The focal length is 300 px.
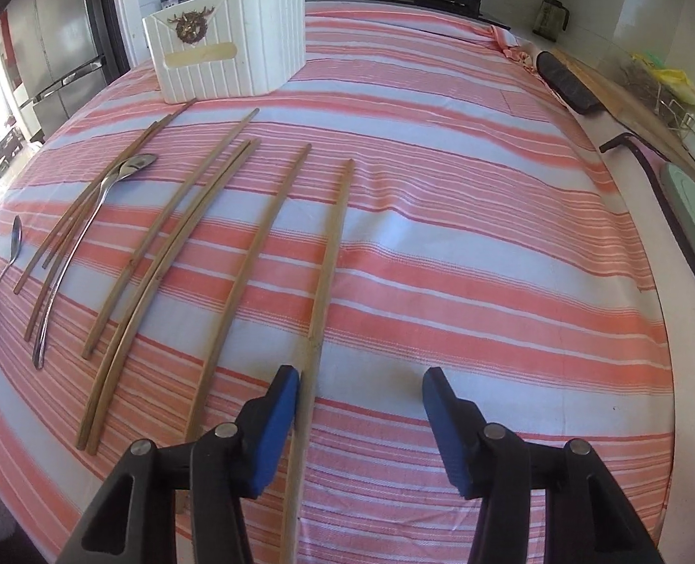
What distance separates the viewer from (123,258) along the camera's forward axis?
0.151 m

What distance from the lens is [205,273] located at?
0.148 meters

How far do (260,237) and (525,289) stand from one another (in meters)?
0.149

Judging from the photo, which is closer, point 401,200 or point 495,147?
point 401,200

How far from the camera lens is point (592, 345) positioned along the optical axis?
0.415ft

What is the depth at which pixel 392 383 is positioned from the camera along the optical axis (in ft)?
0.399

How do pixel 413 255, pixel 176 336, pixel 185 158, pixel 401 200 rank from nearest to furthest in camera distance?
pixel 176 336
pixel 413 255
pixel 401 200
pixel 185 158

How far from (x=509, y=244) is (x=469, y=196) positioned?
0.141ft

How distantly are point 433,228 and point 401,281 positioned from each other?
4.2 cm

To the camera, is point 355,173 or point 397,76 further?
point 397,76

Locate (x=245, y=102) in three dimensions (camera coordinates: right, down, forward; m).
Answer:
(-0.102, -0.177, 0.247)

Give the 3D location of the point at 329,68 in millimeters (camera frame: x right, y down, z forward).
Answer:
(-24, -255, 293)

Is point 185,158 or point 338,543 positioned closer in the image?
point 338,543

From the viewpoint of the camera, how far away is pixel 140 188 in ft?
0.605

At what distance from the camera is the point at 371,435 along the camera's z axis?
0.110 meters

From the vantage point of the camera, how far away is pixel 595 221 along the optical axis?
0.562ft

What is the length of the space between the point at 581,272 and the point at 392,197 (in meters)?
0.134

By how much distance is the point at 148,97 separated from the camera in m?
0.287

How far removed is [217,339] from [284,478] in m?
0.069

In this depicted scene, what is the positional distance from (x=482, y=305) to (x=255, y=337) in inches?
4.35

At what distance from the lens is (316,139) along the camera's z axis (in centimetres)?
20.9

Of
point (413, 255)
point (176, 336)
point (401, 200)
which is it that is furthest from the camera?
point (401, 200)

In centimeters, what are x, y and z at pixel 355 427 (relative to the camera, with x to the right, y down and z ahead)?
(0.3, 5.8, 11.2)
